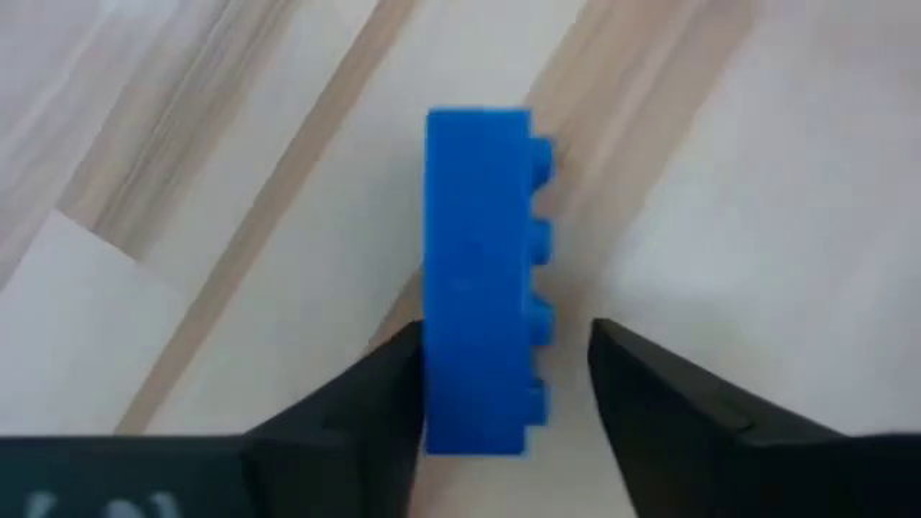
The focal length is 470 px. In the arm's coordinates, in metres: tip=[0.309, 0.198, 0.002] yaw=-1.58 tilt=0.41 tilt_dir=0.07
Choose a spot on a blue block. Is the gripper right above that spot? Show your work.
Blue block: pixel (482, 281)
Where the gripper would land: (512, 337)
Offset right in the picture ~ -0.007 m
Offset up in the picture ~ 0.013 m
Picture right, in the arm's axes = (cos(yaw), sin(yaw)) = (cos(-1.58), sin(-1.58)) = (-0.009, -1.000)
Picture up, in the arm's axes = (-sin(yaw), cos(yaw)) = (1.000, -0.009)
Move = offset right * picture right + offset up * picture up = -0.007 * (-0.009, -1.000) + 0.013 * (1.000, -0.009) = (0.013, 0.007) m
Target = tip + move = (0.309, 0.198) + (0.013, 0.007) = (0.322, 0.205) m
Length of the move = sqrt(0.013**2 + 0.007**2) = 0.015 m
Lined up (within 0.02 m)? 0.015 < 0.02, so yes
